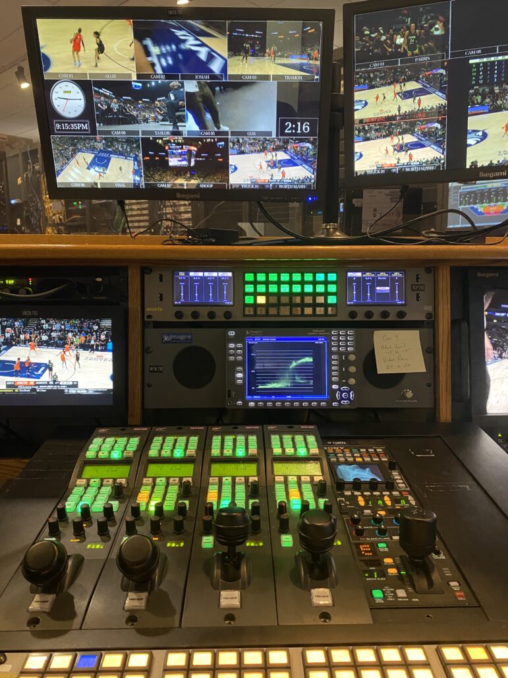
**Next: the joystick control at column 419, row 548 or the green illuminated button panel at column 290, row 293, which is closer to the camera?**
the joystick control

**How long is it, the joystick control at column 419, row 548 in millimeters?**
~97mm

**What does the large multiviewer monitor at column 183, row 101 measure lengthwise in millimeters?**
~478mm

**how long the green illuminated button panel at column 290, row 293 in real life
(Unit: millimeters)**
~158mm

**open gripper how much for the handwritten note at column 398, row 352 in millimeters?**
~80mm

